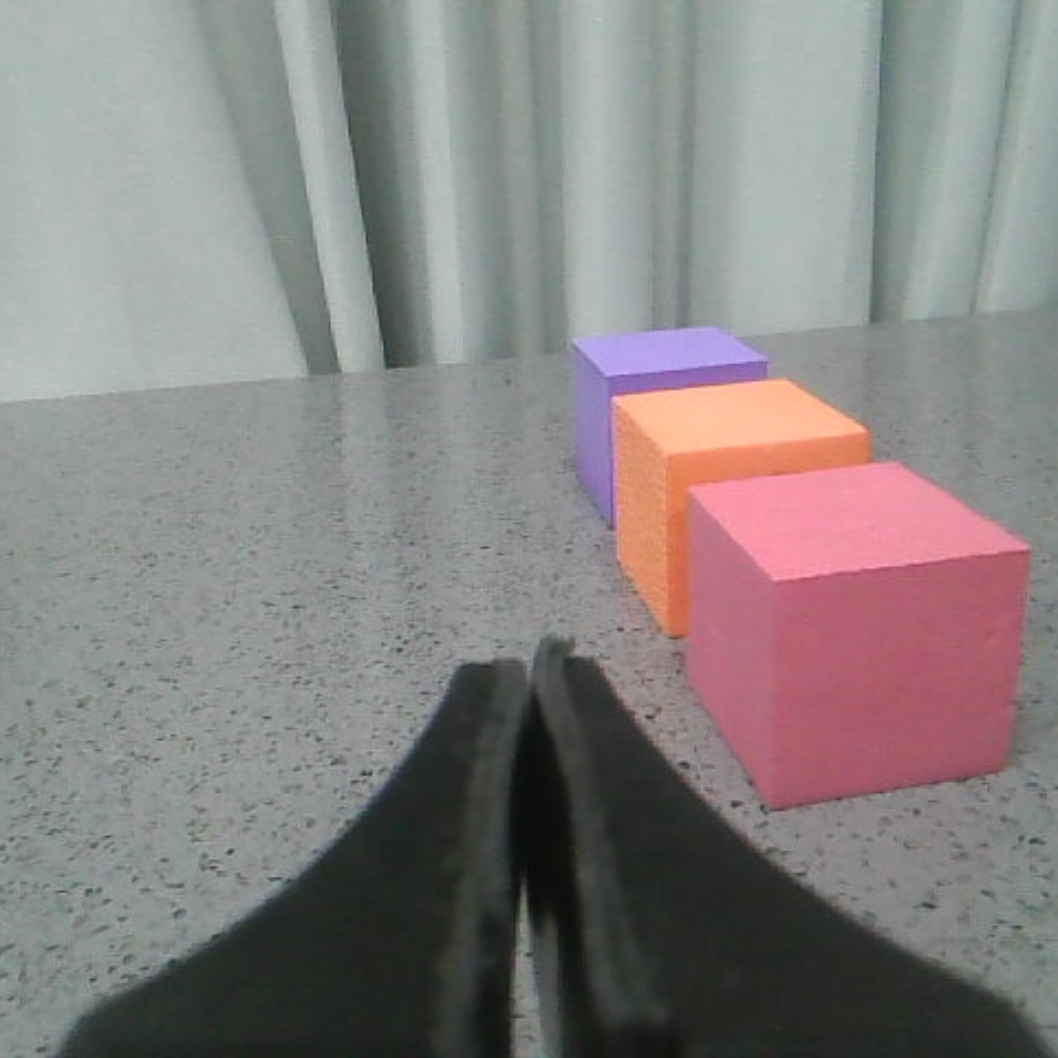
[request] the depth at the pink cube located at 858,605?
[reply] 235 millimetres
[request] How wide does the pink cube located at 858,605 measure?
[reply] 84 millimetres
